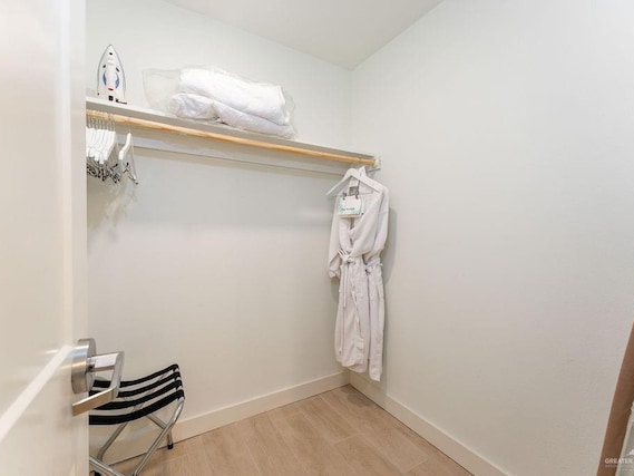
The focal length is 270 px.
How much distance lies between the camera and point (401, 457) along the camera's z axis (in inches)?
54.7

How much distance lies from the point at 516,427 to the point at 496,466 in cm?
23

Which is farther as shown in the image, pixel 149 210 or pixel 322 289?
pixel 322 289

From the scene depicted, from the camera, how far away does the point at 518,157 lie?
1165mm

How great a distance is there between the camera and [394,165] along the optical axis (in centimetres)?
170

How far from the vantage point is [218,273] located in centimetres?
156

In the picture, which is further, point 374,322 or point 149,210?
point 374,322

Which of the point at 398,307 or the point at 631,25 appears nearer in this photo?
the point at 631,25

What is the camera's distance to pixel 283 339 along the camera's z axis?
1.78 m

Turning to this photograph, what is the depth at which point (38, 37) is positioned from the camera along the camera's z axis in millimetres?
360

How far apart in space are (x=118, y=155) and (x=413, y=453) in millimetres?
1989

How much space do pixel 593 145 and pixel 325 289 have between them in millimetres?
1491

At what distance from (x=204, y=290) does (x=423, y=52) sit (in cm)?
182

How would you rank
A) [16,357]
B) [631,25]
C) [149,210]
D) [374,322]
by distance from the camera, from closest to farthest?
1. [16,357]
2. [631,25]
3. [149,210]
4. [374,322]

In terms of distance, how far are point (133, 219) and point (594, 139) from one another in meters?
1.95

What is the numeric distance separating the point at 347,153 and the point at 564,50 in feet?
3.34

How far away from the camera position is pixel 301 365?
185 cm

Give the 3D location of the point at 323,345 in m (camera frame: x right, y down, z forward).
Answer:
(0.04, 0.77, 1.93)

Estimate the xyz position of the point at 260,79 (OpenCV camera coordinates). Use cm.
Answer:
(-36, -98, 167)

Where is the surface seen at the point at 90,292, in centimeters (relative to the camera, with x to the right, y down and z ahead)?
(-105, 25, 123)

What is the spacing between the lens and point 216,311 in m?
1.56

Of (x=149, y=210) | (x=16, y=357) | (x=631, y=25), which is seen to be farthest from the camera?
(x=149, y=210)

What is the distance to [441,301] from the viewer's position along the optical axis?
57.3 inches
